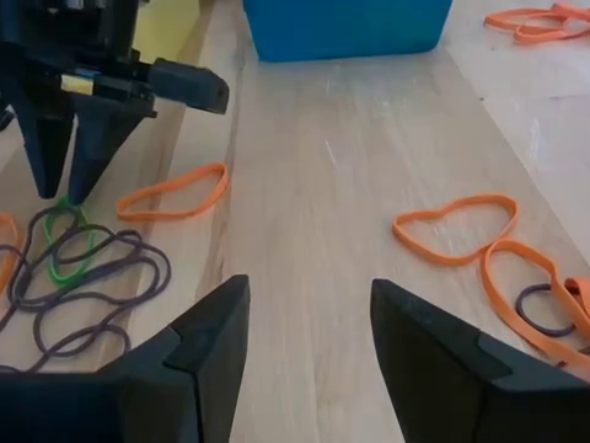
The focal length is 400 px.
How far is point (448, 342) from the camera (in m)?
0.070
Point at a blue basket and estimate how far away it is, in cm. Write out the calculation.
Pixel: (305, 30)
Edges: (251, 30), (441, 30)
Apparent span = 441 − 251 = 190 px
True span ≈ 16.7 cm
Depth = focal length × true span ÷ apparent span = 400 × 16.7 ÷ 190 = 35.2 cm
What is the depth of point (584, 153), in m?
0.251
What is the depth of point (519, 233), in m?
0.216
